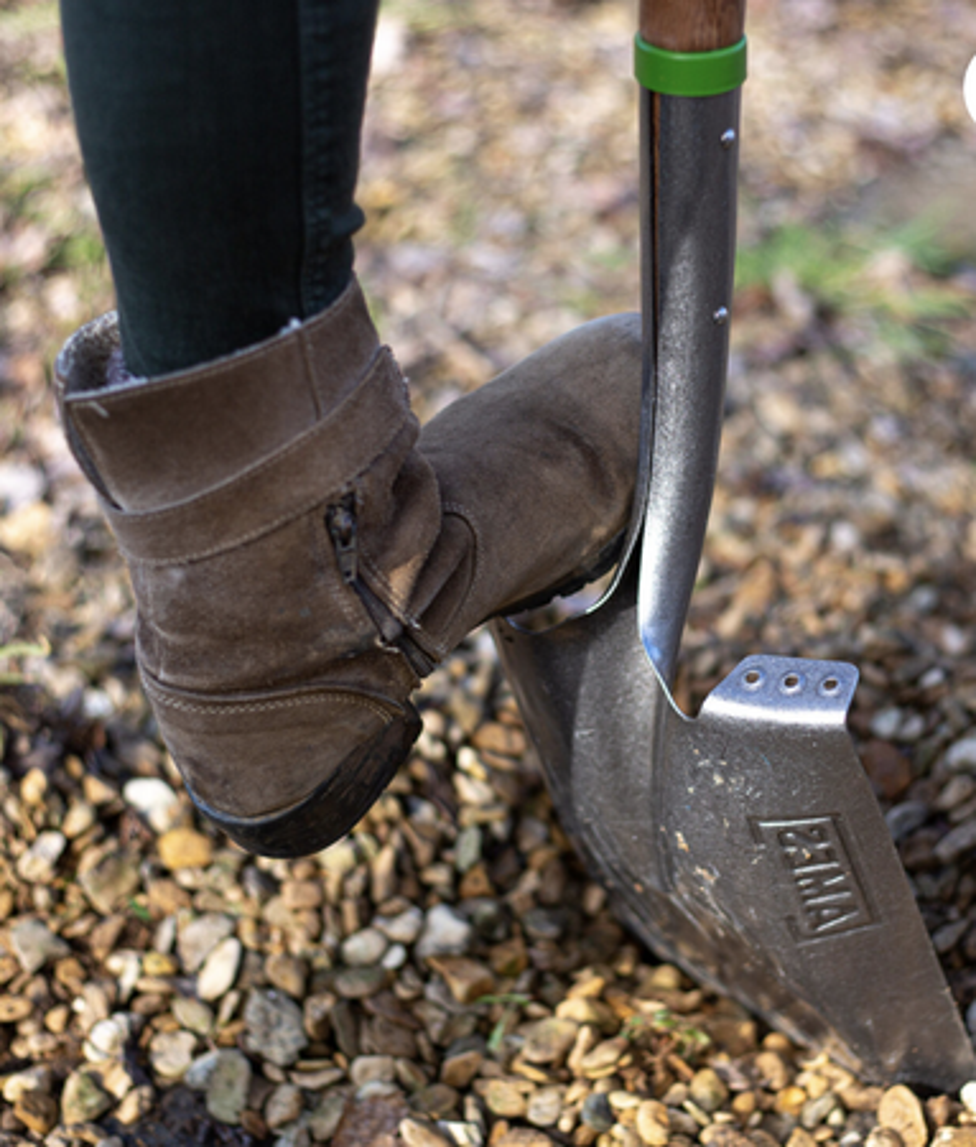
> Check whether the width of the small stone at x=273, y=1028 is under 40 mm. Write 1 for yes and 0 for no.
1
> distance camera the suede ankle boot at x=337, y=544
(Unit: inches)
25.0 in.
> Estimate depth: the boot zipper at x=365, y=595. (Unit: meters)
0.651 m.
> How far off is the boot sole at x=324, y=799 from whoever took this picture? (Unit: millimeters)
684 mm.
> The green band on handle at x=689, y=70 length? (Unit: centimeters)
3.9 cm.
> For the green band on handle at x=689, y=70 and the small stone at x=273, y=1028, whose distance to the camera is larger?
The small stone.
